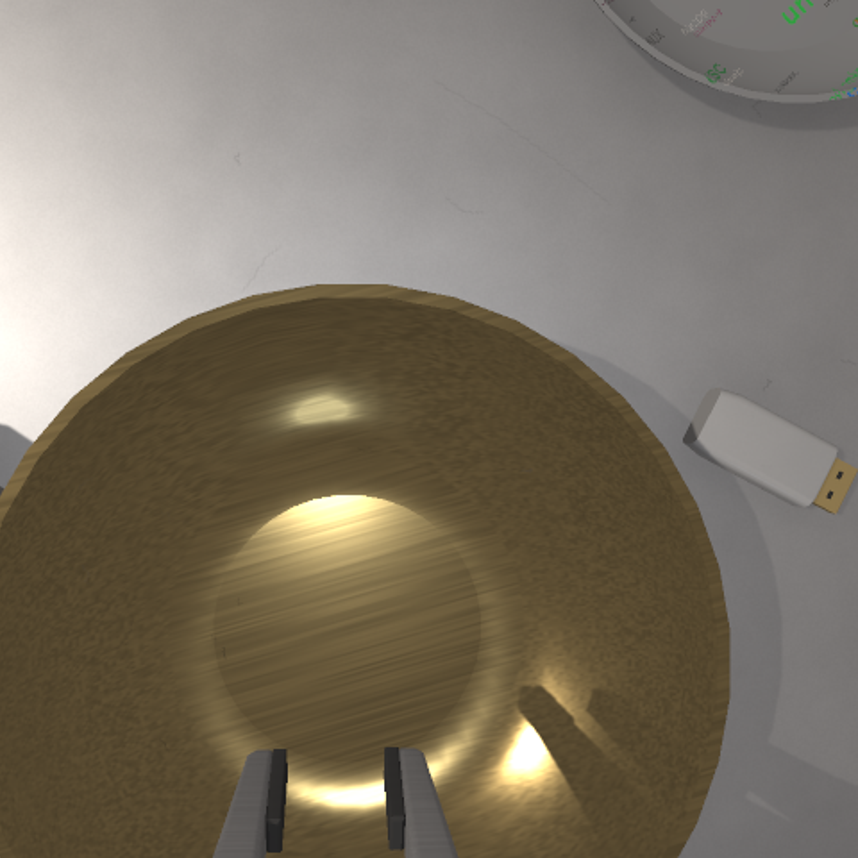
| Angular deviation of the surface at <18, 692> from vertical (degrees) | 36 |
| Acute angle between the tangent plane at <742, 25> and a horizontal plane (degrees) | 0 |
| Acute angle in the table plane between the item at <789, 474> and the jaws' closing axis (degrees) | 27 |
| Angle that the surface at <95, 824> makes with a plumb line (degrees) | 40 |
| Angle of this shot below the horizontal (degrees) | 82 |
